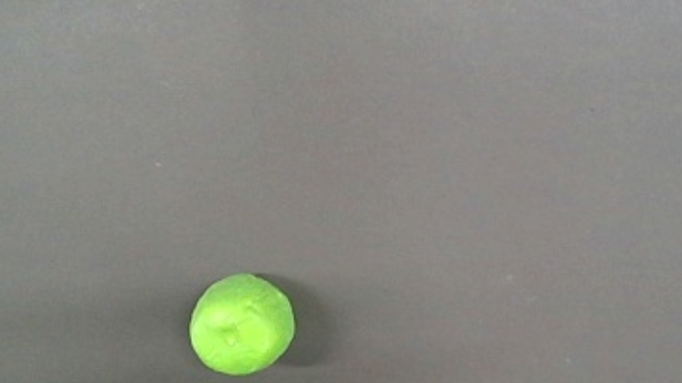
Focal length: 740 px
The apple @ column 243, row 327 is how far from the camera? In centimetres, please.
53.9 cm.
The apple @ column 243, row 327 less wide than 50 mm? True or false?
False.
